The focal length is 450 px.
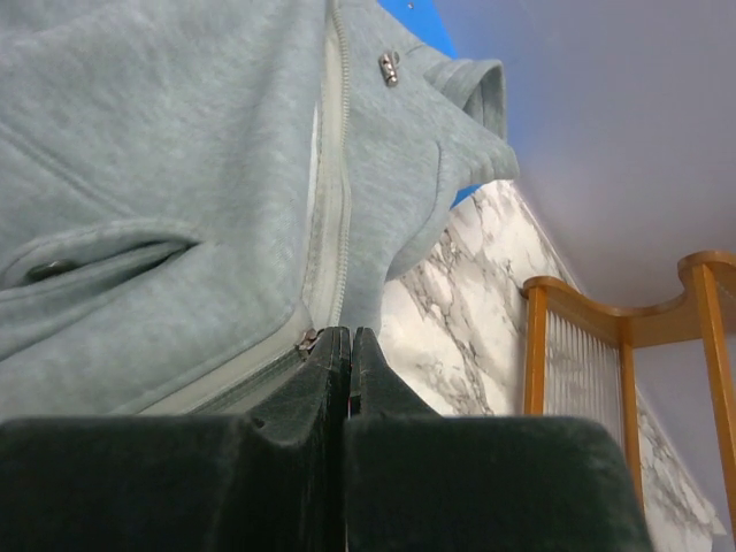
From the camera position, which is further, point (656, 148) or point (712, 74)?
point (656, 148)

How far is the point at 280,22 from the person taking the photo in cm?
26.1

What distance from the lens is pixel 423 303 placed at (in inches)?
15.65

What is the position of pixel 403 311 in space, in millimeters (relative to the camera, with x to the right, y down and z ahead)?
(26, 27, 381)

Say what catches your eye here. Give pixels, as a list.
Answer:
- metal zipper slider (308, 340)

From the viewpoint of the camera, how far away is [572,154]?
0.488 meters

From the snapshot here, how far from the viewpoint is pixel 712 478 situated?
1.898 feet

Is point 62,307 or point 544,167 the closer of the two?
point 62,307

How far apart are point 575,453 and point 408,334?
1.143ft

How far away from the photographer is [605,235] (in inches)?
20.03

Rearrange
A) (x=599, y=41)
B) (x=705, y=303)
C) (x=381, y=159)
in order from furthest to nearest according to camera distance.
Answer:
1. (x=599, y=41)
2. (x=705, y=303)
3. (x=381, y=159)

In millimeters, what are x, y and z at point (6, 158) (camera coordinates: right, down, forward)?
(-141, -47, 172)

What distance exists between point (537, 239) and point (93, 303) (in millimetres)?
473

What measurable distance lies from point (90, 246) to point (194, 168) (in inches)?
2.26

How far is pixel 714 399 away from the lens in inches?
12.97

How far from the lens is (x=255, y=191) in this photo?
0.660 feet

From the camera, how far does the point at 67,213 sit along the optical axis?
183 millimetres

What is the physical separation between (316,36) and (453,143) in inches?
4.64
